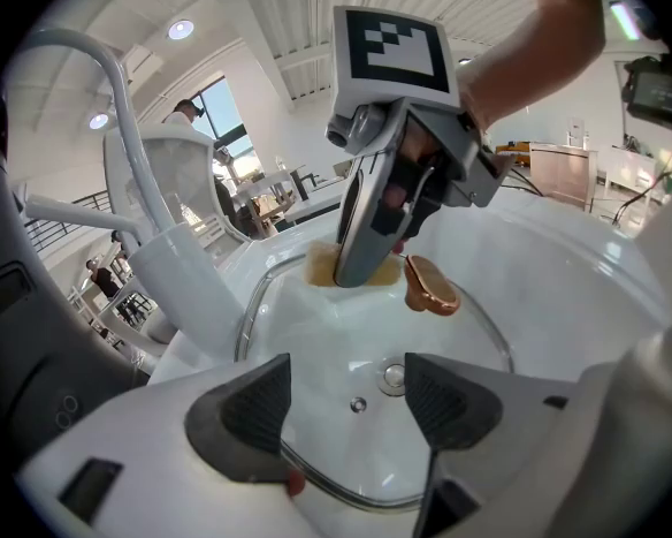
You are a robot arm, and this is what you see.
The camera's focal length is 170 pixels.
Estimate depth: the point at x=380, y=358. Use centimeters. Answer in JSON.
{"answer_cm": 24.8}
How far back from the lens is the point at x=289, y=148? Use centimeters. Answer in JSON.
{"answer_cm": 370.4}
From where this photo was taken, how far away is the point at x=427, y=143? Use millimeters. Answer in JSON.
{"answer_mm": 99}
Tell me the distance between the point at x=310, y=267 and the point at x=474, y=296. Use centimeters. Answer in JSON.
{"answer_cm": 26.1}
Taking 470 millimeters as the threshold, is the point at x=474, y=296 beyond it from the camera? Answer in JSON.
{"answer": false}
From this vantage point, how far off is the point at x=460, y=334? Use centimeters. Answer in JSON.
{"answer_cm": 21.8}
